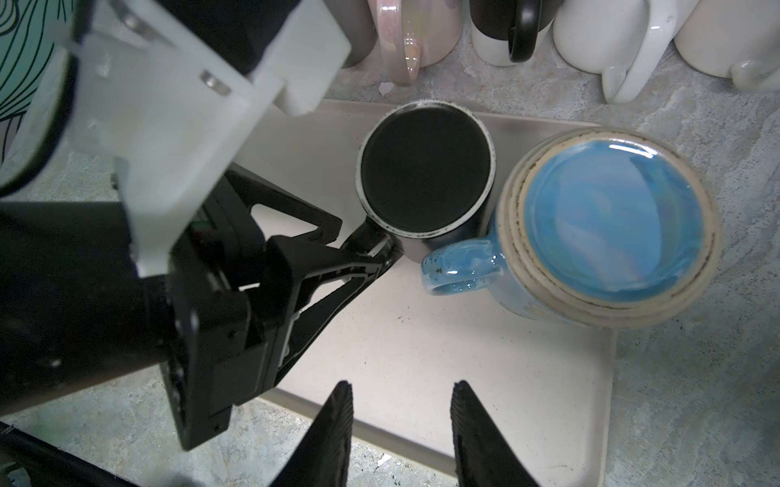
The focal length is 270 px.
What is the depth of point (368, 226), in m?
0.170
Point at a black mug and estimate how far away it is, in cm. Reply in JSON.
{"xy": [499, 33], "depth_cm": 23.7}
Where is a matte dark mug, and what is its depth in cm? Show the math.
Position in the image: (426, 158)
Opposite edges: (356, 169), (489, 193)
Size in pixels = √((489 - 356)² + (193 - 169)²) = 135 px
Physical size ≈ 7.8 cm
Depth = focal length · physical size / size in pixels = 270 · 7.8 / 135 = 15.6 cm
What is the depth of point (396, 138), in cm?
16.7
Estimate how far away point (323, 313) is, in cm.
14.6
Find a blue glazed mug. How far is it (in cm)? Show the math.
Position in the image: (599, 247)
Opposite edges: (563, 321), (586, 128)
Size in pixels = √((586 - 563)² + (321 - 128)²) = 194 px
Physical size ≈ 8.2 cm
Depth = focal length · physical size / size in pixels = 270 · 8.2 / 194 = 11.4 cm
